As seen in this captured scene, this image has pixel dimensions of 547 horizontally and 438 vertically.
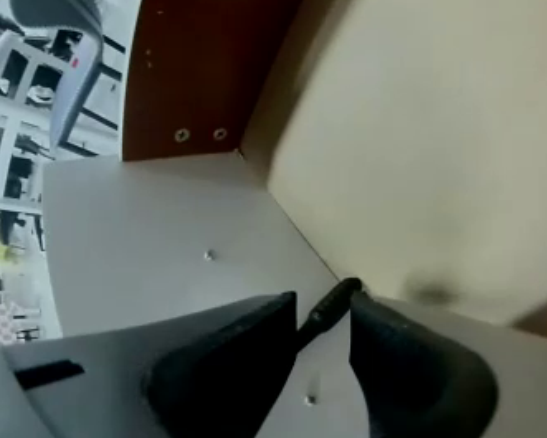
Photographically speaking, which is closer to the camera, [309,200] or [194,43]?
[194,43]

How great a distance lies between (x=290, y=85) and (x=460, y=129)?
0.106m

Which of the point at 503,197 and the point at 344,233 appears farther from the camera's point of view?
the point at 344,233

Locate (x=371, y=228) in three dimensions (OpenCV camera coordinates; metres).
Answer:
(0.052, 0.007, 0.128)

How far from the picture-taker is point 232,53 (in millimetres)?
131

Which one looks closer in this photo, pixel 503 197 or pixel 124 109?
pixel 503 197

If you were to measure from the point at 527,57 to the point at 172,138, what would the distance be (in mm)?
201

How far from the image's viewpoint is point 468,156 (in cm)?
7.9

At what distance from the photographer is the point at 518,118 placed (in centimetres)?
6.0

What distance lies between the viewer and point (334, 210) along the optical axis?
0.145 m

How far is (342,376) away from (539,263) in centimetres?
11.5

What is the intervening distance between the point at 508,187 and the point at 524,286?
45 mm

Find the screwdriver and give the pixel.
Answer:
[332,309]

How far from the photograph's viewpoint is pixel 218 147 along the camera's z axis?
19.5 cm

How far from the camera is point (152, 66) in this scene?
117 mm

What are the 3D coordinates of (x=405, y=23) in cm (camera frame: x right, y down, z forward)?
(5.7, -8.7, 7.9)

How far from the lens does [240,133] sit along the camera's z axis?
19.3 cm

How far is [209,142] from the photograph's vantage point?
0.185 metres
